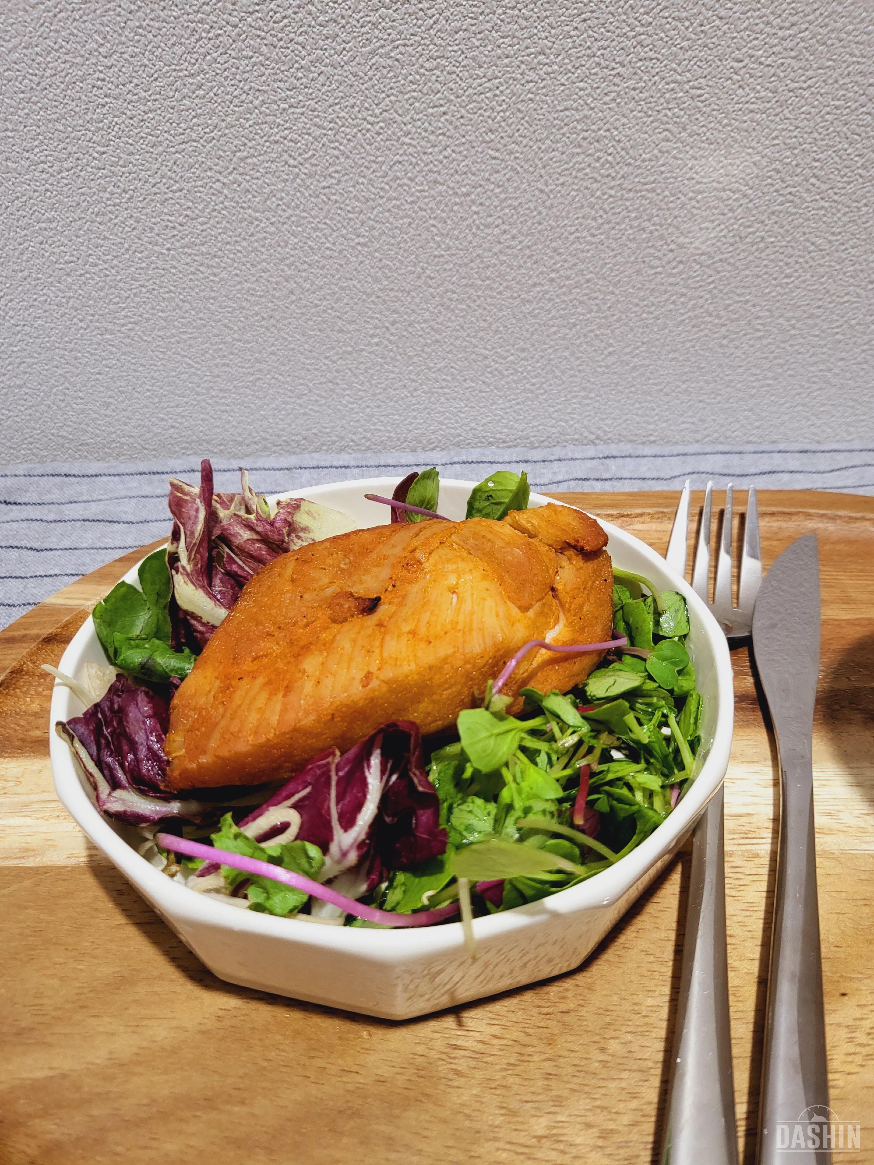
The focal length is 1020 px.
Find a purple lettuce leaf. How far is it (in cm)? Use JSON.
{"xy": [361, 809], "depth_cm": 23.1}
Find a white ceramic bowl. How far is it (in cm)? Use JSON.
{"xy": [428, 949], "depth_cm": 21.0}
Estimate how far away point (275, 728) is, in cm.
23.8
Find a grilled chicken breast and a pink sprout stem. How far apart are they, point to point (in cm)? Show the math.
Grilled chicken breast: pixel (386, 639), depth: about 24.1 cm
Pink sprout stem: pixel (302, 884), depth: about 22.8 cm
Difference in the image plane: about 5.7 cm
Depth difference = 24.1 - 22.8 = 1.3 cm
Straight-line distance = sqrt(difference in the image plane^2 + depth difference^2) = sqrt(5.7^2 + 1.3^2) = 5.8 cm
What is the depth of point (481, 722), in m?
0.24
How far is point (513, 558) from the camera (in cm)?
26.0
